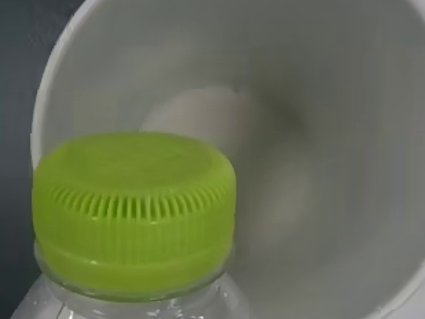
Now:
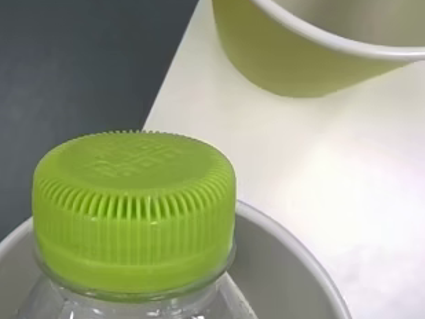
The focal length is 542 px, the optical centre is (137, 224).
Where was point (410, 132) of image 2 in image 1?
out of view
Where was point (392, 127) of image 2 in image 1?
out of view
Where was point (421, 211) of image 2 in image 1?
out of view
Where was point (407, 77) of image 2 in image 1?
out of view
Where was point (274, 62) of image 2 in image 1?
out of view
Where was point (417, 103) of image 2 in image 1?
out of view
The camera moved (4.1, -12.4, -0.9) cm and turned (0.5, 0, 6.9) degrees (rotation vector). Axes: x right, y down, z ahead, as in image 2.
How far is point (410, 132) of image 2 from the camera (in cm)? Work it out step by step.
In image 1: out of view, so can't triangulate
Estimated depth ≈ 46.9 cm
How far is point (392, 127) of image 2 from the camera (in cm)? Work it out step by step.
In image 1: out of view, so can't triangulate
Estimated depth ≈ 47.0 cm
